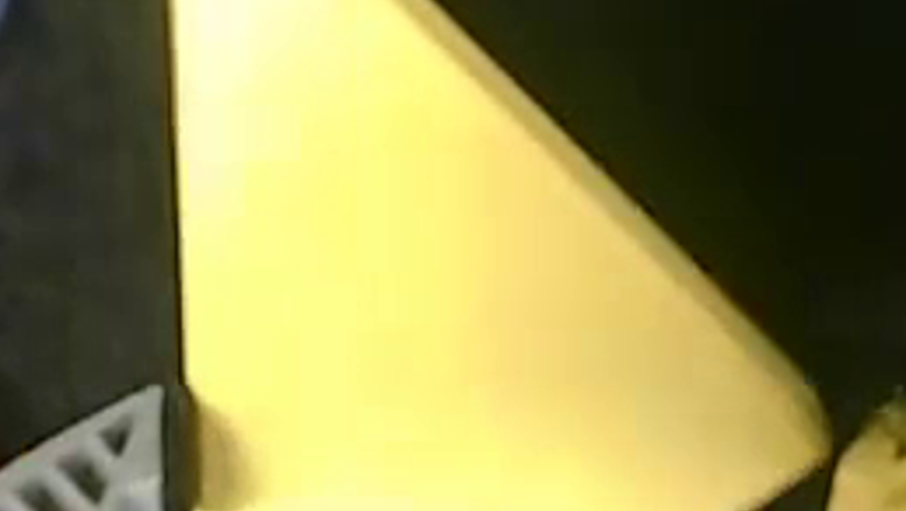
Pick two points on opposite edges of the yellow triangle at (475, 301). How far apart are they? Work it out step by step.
Physical size ~ 3.9 cm
Endpoints: (182, 310), (717, 294)
Size in the image = sqrt((717 - 182)**2 + (310 - 294)**2) = 535 px
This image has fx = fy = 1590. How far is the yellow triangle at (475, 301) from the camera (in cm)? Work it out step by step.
Depth = focal length * physical size / size in the image = 1590 * 3.9 / 535 = 11.6 cm
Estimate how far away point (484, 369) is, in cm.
11.6
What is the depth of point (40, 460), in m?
0.11
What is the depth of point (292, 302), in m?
0.12
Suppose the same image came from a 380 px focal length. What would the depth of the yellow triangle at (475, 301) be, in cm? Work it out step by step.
Depth = focal length * physical size / size in the image = 380 * 3.9 / 535 = 2.8 cm
